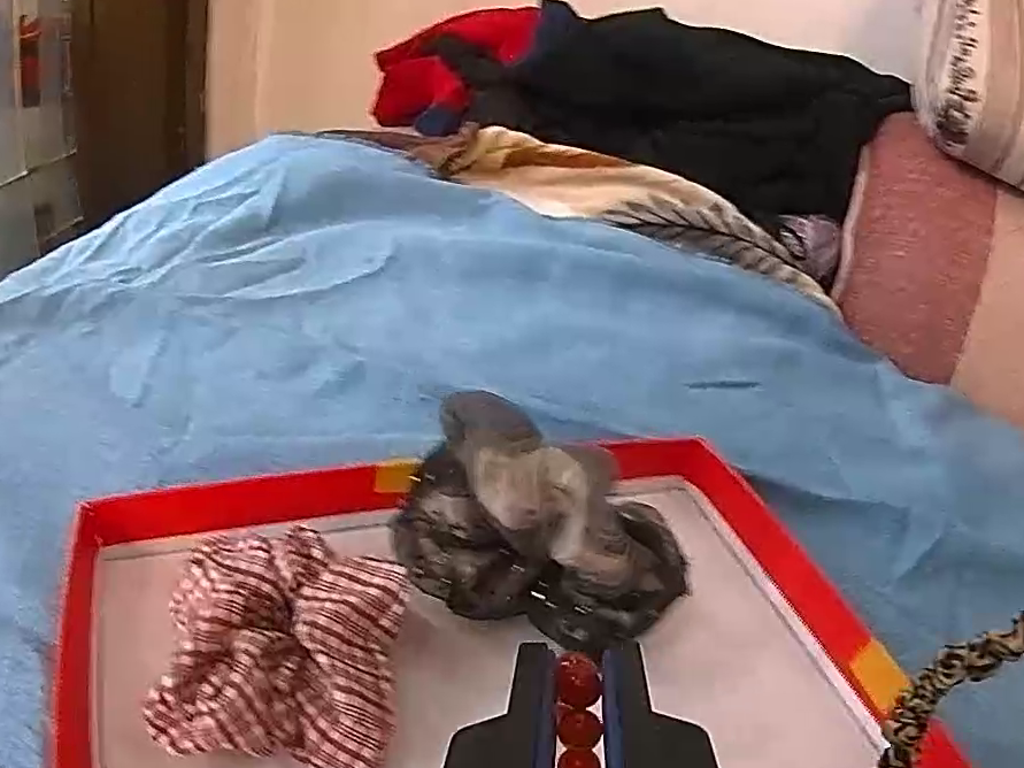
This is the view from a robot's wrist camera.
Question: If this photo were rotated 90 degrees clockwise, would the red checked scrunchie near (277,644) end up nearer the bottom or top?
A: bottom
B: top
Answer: B

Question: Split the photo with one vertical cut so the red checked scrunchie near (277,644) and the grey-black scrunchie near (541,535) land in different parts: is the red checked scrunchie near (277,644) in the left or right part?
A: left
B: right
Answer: A

